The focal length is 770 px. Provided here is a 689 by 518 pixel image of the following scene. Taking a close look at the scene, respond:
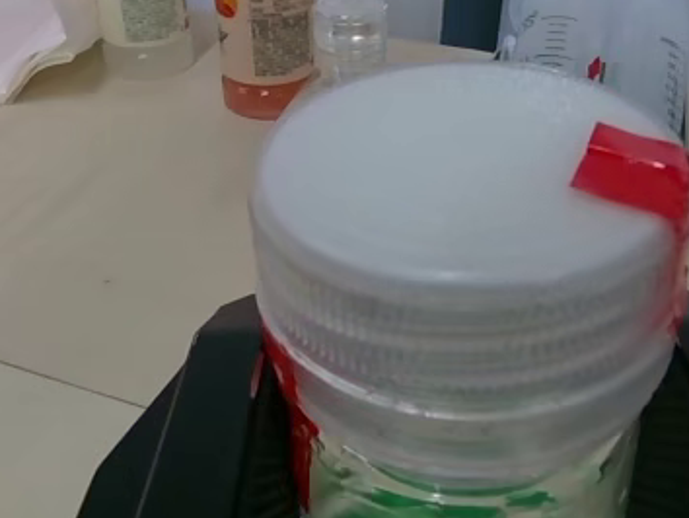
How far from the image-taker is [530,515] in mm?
66

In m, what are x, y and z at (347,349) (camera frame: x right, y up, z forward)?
(0.000, -0.007, 0.059)

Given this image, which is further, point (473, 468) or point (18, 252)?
point (18, 252)

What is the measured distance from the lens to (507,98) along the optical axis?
0.248 ft

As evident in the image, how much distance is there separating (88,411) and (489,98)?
26.0 cm

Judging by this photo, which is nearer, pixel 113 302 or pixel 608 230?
pixel 608 230

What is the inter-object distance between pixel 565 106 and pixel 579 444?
3.2 centimetres

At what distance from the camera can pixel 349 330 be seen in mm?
58

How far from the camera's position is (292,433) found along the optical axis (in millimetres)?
72

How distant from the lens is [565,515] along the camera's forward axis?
2.69 inches

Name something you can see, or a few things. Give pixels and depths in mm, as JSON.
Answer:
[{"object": "cap", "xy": [473, 248], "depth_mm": 56}]

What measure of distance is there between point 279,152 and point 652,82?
363 mm

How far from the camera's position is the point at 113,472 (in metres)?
0.062

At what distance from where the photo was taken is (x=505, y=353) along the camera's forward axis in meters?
0.055

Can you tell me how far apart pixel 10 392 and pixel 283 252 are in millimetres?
282

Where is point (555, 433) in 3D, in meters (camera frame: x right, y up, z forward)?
(0.017, -0.014, 0.061)

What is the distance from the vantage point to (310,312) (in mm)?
60

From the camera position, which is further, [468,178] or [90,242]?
[90,242]
